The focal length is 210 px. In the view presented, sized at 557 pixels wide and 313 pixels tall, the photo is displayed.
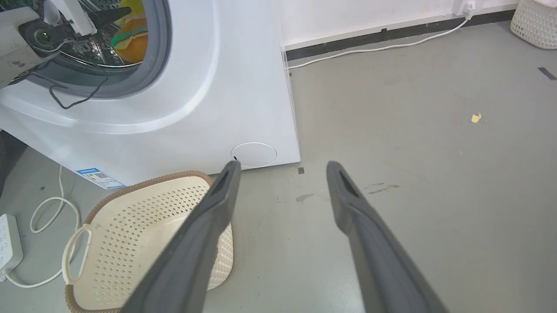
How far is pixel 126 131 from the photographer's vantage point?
443mm

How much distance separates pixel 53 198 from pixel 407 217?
1097 mm

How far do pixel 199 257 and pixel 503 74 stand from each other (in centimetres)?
98.1

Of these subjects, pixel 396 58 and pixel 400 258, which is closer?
pixel 400 258

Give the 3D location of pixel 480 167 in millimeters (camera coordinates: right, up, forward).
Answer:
(493, -34, 499)

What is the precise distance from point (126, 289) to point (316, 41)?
968 mm

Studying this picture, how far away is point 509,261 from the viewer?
0.384 metres

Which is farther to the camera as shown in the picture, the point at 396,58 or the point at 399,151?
the point at 396,58

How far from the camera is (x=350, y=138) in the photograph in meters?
0.616

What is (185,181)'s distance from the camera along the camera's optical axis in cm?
47.0

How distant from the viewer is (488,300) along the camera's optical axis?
1.176ft

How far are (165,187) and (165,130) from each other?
0.429ft

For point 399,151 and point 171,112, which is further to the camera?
point 399,151

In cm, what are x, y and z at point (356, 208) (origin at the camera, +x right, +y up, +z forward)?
(3.0, -2.1, 8.0)

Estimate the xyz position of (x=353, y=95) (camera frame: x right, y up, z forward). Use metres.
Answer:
(0.255, 0.194, 0.708)

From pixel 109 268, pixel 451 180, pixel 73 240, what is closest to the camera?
pixel 73 240

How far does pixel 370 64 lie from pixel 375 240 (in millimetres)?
846

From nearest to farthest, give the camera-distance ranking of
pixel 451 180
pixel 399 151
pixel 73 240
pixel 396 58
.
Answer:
pixel 73 240
pixel 451 180
pixel 399 151
pixel 396 58

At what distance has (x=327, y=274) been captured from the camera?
43.7cm

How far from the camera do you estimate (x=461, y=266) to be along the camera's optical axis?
39.8 cm

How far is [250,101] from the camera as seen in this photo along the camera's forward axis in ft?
1.278

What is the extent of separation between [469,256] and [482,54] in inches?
27.47

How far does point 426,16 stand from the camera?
76.2 cm
